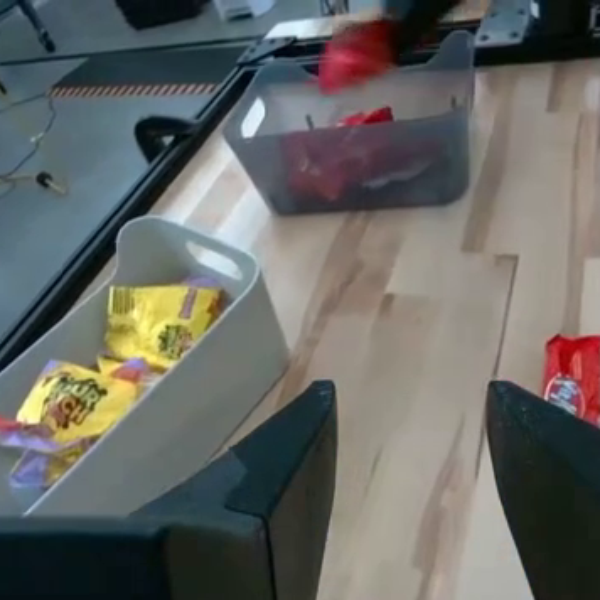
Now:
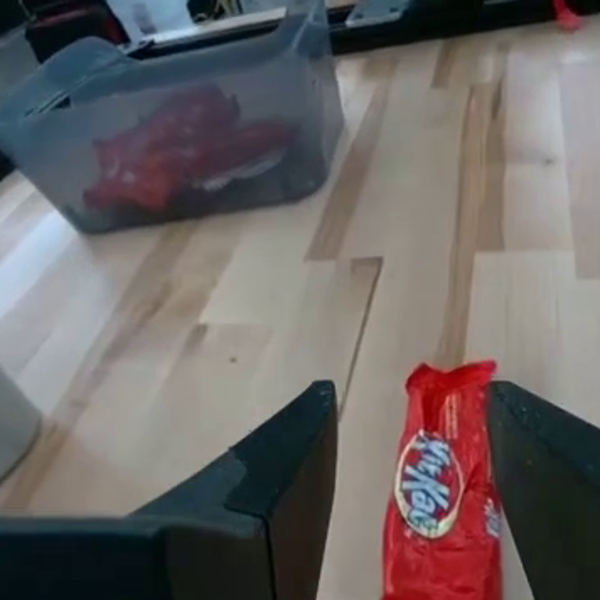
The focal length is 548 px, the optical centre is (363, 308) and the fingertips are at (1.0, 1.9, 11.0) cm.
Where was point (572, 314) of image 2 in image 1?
out of view
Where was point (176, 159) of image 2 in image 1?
[352, 162]
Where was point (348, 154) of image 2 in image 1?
[482, 165]
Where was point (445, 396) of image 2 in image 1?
[573, 354]
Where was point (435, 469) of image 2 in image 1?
[568, 396]
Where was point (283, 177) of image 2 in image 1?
[439, 185]
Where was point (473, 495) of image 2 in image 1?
[591, 412]
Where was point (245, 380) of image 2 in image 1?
[428, 336]
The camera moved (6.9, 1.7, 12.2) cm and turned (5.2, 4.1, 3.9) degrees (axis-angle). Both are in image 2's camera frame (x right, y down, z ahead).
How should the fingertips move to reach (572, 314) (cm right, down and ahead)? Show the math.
Match in image 1: out of view, so can't triangulate
Depth by eye ≈ 21.6 cm
Right of the camera = (x - centre x) * depth / focal length = (572 - 363) * 21.6 / 548 = 8.2 cm
Down from the camera = (y - centre y) * depth / focal length = (314 - 308) * 21.6 / 548 = 0.2 cm
From the fingertips = (right, down, depth) - fingertips = (8.2, 0.2, 21.6) - (1.0, 1.9, 11.0) = (7.2, -1.7, 10.6) cm
Would closing now pinch that exact spot? no
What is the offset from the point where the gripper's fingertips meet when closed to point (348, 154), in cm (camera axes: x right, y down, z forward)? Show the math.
Match in image 1: (482, 165)
Lens distortion: small
Corrected for the turn = (482, 165) rotated by (-5.2, -4.1, -3.9) degrees = (432, 212)
Shift in x = 432 - 348 = 84 px
Pixels from centre = 432 - 363 = 69 px
Depth = (focal length * move right - pixels from centre * move ahead) / shift = (548 * 6.9 - 69 * 12.2) / 84 = (3781.2 - 841.8) / 84 = 2939.4 / 84 = 35.0 cm
Right of the camera = (x - centre x) * depth / focal length = (348 - 363) * 35.0 / 548 = -1.0 cm
Down from the camera = (y - centre y) * depth / focal length = (154 - 308) * 35.0 / 548 = -9.8 cm
From the fingertips = (right, down, depth) - fingertips = (-1.0, -9.8, 35.0) - (1.0, 1.9, 11.0) = (-2.0, -11.7, 24.0) cm
Would closing now pinch that exact spot? no
